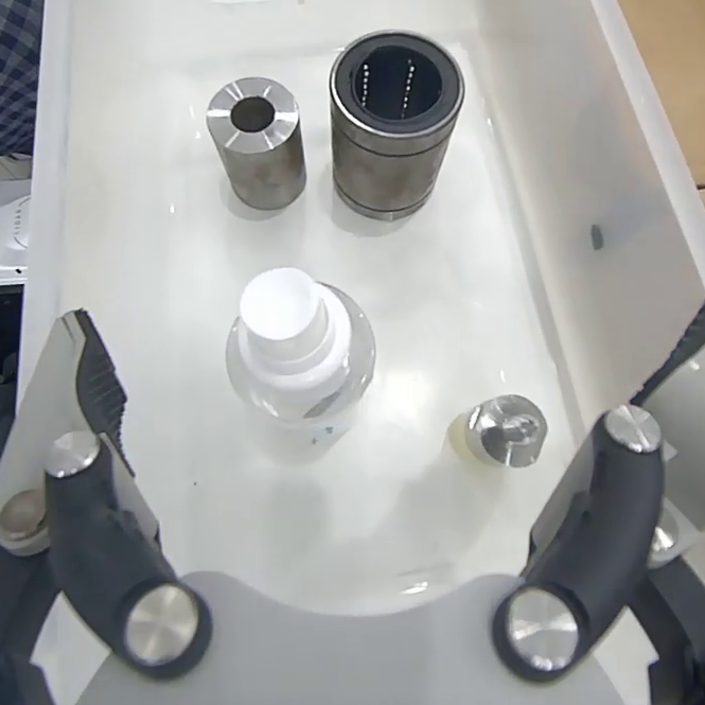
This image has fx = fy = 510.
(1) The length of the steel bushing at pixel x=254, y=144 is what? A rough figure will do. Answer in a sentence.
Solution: Judging from the image, the steel bushing at pixel x=254, y=144 is about 61 mm long.
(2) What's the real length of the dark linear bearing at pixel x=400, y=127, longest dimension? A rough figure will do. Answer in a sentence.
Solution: The longest measurement of the dark linear bearing at pixel x=400, y=127 is around 80 mm.
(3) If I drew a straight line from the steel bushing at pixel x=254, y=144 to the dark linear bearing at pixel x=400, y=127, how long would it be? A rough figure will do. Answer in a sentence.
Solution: The segment joining the steel bushing at pixel x=254, y=144 and the dark linear bearing at pixel x=400, y=127 has a length of 60 mm.
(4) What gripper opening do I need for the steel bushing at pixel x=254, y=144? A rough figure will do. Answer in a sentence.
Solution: The breadth of the steel bushing at pixel x=254, y=144 is about 35 mm.
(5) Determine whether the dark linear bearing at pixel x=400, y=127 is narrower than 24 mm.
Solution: no
